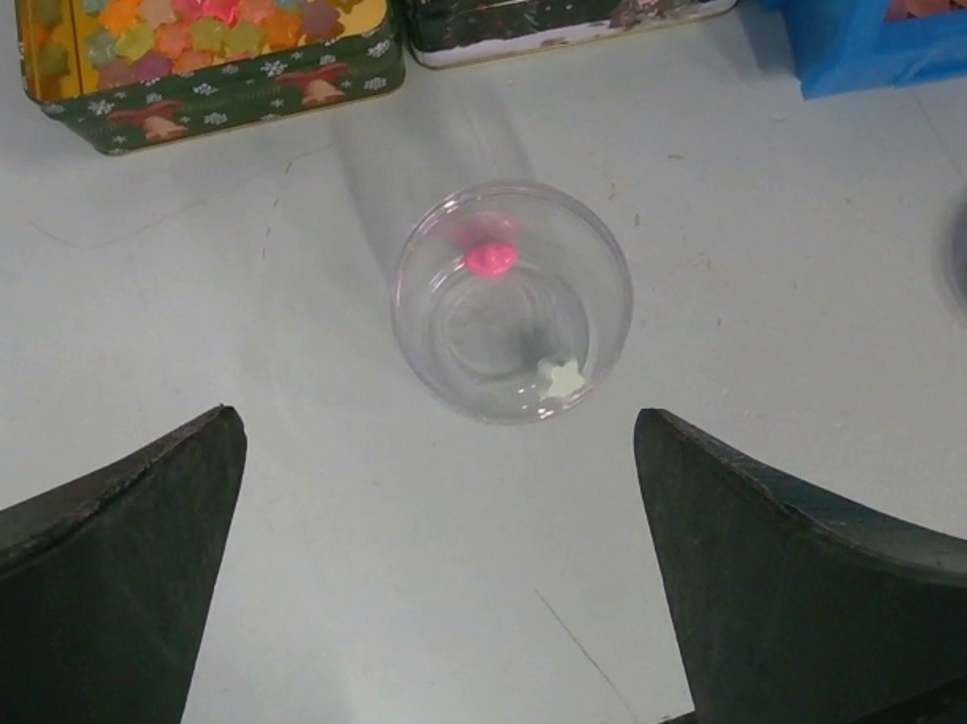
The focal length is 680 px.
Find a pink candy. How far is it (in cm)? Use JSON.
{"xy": [492, 257], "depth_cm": 31.9}
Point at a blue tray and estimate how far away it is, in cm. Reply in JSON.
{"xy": [861, 51], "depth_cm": 27.7}
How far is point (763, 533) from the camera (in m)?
0.090
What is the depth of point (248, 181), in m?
0.348
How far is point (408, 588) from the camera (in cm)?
31.5
